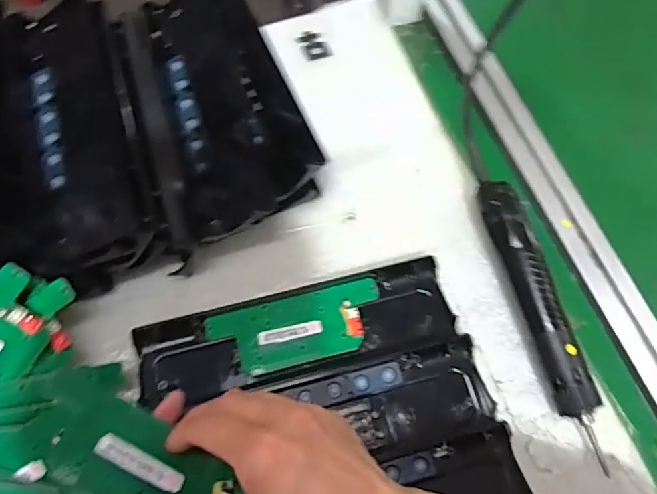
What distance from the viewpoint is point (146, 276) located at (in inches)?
17.47

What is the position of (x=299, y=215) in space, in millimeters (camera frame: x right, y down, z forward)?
(-26, -29, 474)

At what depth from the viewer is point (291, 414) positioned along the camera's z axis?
0.27 metres

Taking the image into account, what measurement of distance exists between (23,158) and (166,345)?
177 mm

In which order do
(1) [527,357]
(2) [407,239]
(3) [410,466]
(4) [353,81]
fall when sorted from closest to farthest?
(3) [410,466], (1) [527,357], (2) [407,239], (4) [353,81]

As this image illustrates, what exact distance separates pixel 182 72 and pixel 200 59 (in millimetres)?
24

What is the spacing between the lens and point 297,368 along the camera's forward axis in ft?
1.36

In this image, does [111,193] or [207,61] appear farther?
[207,61]

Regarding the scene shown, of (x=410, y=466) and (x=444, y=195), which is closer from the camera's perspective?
(x=410, y=466)

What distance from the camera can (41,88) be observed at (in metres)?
0.45

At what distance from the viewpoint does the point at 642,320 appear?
1.459ft

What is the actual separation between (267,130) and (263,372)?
0.22 metres

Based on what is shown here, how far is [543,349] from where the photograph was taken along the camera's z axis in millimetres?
409

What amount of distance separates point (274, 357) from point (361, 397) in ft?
0.25

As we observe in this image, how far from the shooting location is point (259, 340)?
417 millimetres

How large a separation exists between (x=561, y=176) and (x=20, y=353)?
19.22 inches

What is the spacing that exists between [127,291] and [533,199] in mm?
370

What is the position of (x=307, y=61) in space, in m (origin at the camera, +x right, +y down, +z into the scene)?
(-0.022, -0.195, 0.556)

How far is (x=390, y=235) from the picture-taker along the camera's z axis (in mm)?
477

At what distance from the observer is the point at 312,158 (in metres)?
0.44

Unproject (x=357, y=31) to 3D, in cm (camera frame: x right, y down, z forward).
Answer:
(3.2, -23.7, 57.7)

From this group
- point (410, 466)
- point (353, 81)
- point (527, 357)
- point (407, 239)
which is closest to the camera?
point (410, 466)

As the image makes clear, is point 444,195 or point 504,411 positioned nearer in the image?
point 504,411
